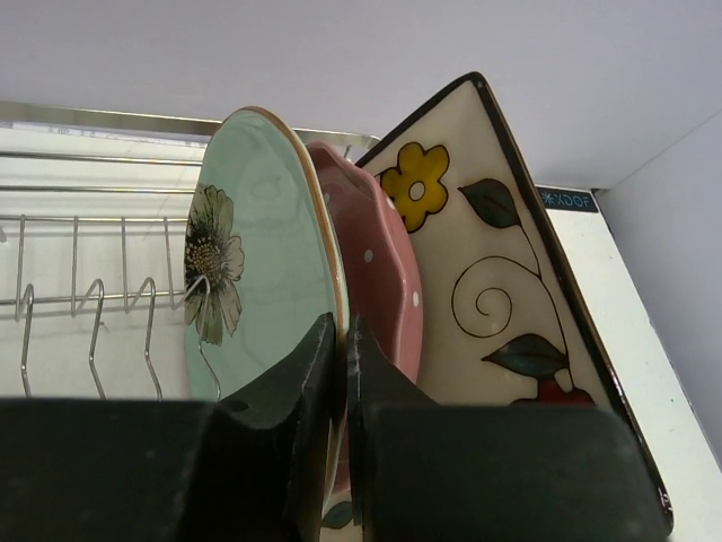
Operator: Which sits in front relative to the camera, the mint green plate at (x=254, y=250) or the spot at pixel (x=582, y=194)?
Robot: Closer: the mint green plate at (x=254, y=250)
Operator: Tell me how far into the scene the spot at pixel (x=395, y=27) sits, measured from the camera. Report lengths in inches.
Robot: Estimated at 13.4 in.
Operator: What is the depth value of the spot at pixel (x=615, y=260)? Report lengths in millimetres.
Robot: Depth: 573 mm.
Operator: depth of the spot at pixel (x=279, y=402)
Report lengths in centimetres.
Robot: 7.8 cm, roughly.
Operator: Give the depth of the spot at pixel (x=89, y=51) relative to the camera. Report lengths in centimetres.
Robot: Around 31.6 cm.
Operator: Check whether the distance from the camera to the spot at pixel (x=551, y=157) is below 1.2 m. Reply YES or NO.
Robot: YES
